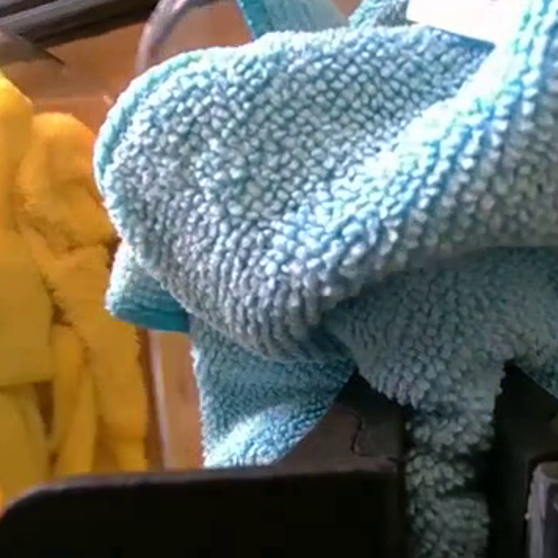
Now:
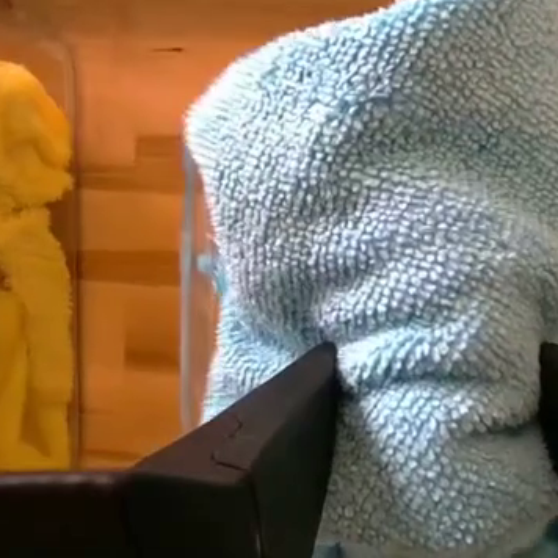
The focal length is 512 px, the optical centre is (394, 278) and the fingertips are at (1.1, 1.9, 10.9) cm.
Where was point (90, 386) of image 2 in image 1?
[165, 421]
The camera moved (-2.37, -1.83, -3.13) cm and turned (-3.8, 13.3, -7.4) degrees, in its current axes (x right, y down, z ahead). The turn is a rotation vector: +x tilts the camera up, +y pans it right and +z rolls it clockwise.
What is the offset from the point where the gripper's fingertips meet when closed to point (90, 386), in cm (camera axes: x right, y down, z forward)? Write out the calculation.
In image 1: (165, 421)
Lens distortion: small
Without the rotation = (165, 421) rotated by (3.8, -13.3, 7.4) degrees = (-10, 361)
Parallax in x = -10 - 90 = -100 px
Pixels from centre = -10 - 394 = -404 px
Depth = (focal length * move right - pixels from centre * move ahead) / parallax = (512 * (-2.37) - (-404) * (-3.13)) / (-100) = (-1213.44 - 1264.52) / (-100) = -2477.96 / (-100) = 24.8 cm
Right of the camera ≈ -14.9 cm
Down from the camera ≈ 5.3 cm
From the fingertips = (right, down, depth) - fingertips = (-14.9, 5.3, 24.8) - (1.1, 1.9, 10.9) = (-16.0, 3.4, 13.9) cm
If I closed now, would that point be between the fingertips? no
